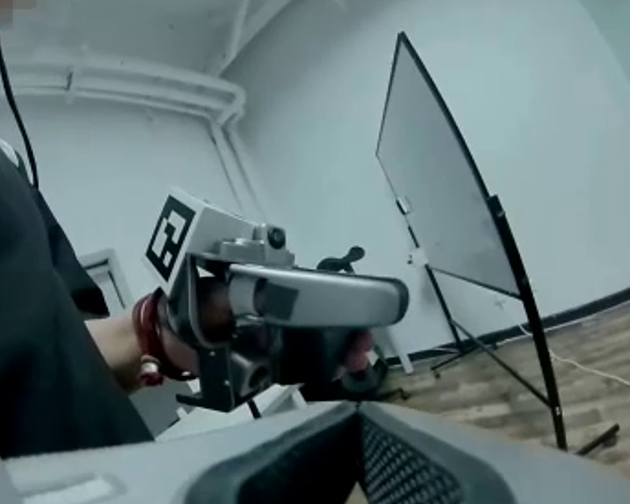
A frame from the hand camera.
less depth (the point at (544, 411) vs the point at (260, 175)):
The point at (544, 411)
farther from camera (the point at (141, 288) vs the whiteboard at (445, 180)):
The point at (141, 288)
the point at (249, 140) depth estimate:
8.4 ft
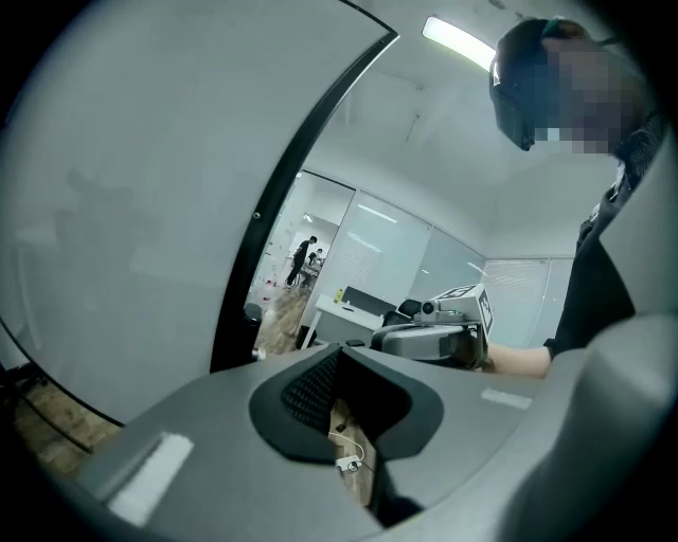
less depth (the point at (320, 302) vs the point at (468, 198)):
The point at (320, 302)
the point at (271, 315) depth estimate:
8.2 ft
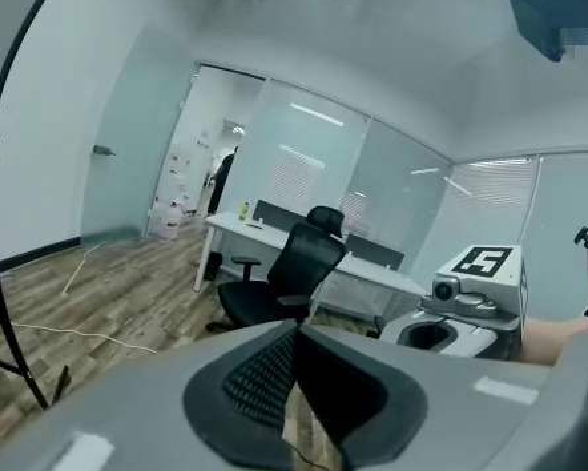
less depth (the black office chair at (290, 266) vs the white desk at (257, 233)):
The black office chair
the point at (210, 281) depth estimate:
7.0 ft
